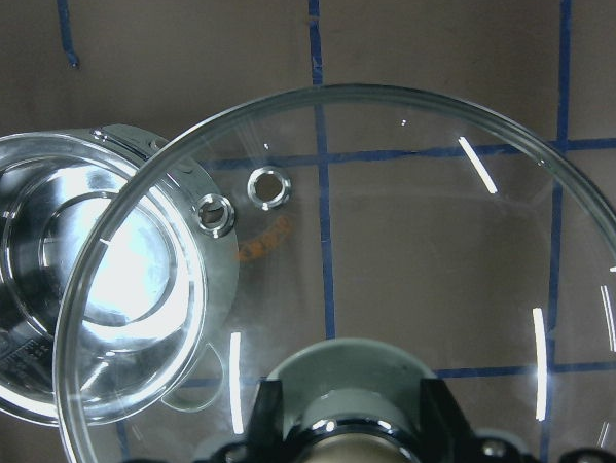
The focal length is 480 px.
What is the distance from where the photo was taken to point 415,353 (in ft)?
1.66

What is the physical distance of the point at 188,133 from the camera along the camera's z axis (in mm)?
189

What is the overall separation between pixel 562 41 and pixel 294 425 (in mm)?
460

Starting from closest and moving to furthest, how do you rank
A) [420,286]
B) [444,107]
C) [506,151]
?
[444,107] → [506,151] → [420,286]

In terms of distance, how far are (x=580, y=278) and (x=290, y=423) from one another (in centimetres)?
43.5

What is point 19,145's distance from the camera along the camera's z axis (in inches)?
14.18

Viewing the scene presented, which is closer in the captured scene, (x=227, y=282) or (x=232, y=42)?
(x=227, y=282)

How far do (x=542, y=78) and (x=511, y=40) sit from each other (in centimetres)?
4.7

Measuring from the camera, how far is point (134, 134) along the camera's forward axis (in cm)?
40.1

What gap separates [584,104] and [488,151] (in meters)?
0.11

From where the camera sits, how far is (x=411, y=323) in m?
0.50

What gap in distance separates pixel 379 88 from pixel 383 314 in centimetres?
34.5

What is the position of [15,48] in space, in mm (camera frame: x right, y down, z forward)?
(-286, -179, 471)

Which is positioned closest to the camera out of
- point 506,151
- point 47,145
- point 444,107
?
point 444,107

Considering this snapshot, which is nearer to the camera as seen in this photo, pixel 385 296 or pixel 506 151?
pixel 506 151

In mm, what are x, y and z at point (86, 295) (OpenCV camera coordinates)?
(-92, 27, 200)

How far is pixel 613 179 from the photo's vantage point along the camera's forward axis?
47.1 cm

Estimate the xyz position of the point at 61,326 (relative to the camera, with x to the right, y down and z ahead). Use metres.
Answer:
(-0.101, 0.039, 0.197)

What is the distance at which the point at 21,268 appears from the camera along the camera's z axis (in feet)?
1.52

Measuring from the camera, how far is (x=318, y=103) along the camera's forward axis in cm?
19.4

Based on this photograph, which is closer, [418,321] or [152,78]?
[152,78]

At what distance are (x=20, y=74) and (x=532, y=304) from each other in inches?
22.30

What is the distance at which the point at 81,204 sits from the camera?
45.0cm
